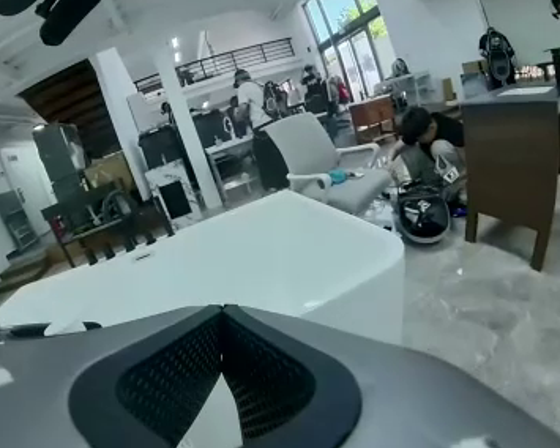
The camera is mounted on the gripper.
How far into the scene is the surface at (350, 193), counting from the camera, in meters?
About 1.237 meters

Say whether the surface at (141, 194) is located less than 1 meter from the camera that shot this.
No

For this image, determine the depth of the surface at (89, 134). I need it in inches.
About 125.2 inches

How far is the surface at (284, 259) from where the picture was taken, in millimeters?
About 1075 millimeters

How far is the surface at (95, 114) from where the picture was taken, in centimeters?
About 302.4 centimeters

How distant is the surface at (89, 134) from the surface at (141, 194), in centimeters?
About 186.4 centimeters

